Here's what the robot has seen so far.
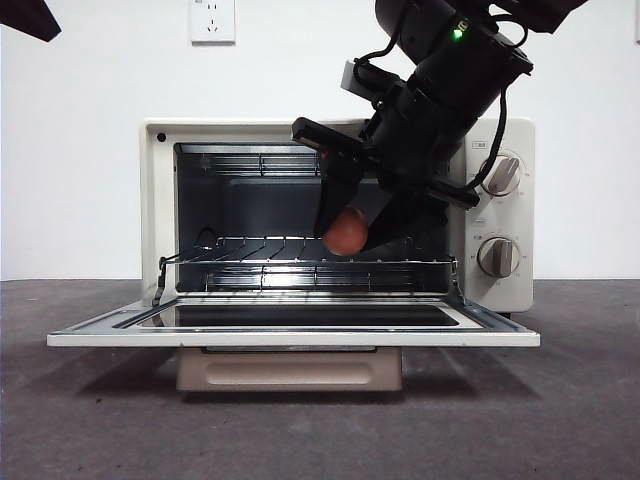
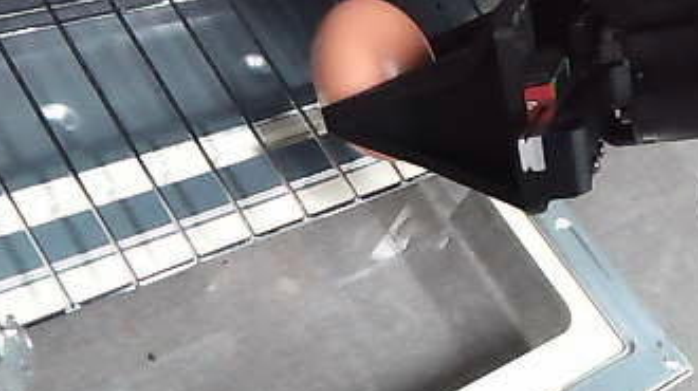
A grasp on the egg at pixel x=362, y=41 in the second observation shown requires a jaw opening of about 40 mm.
